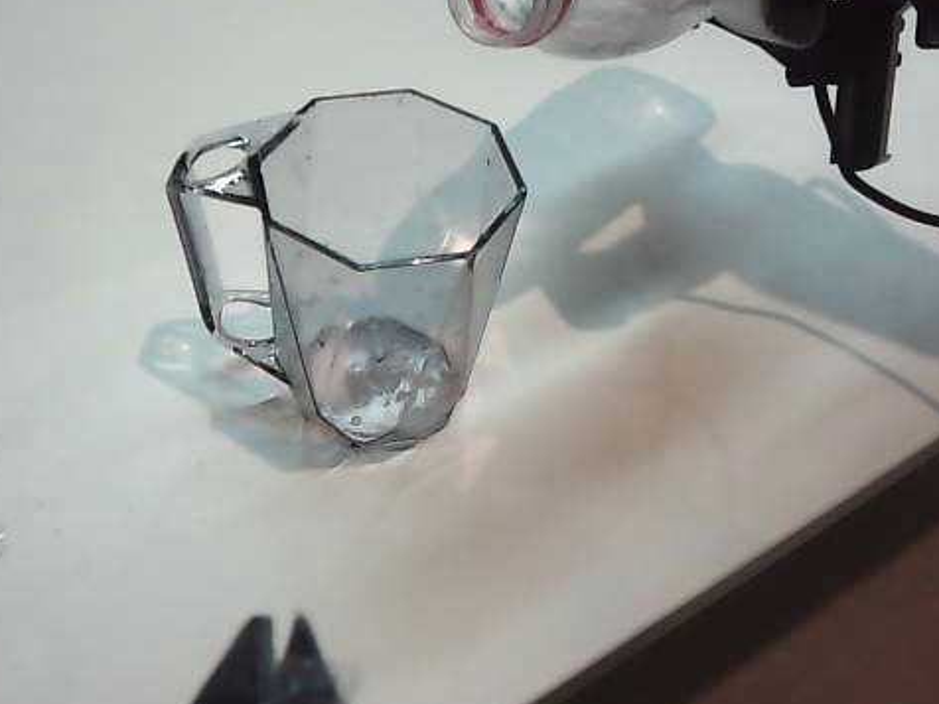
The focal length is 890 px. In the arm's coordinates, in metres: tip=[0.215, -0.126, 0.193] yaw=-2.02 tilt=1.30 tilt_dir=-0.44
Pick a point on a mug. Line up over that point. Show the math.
Mug: at (377, 265)
Spot straight below the gripper: below the image
Offset right in the image ≈ 0.010 m
Offset up in the image ≈ 0.138 m
Image right, in the arm's axes = (cos(yaw), sin(yaw)) = (cos(-2.02), sin(-2.02)) = (-0.434, -0.901)
Image up, in the arm's axes = (-sin(yaw), cos(yaw)) = (0.901, -0.434)
Move = offset right × image right + offset up × image up = 0.010 × (-0.434, -0.901) + 0.138 × (0.901, -0.434) = (0.120, -0.069) m
New position = tip + move = (0.215, -0.126) + (0.120, -0.069) = (0.335, -0.195) m
Distance to move = √(0.120² + (-0.069)²) = 0.138 m
Already lined up (within 0.02 m)? 0.138 ≥ 0.02, so no
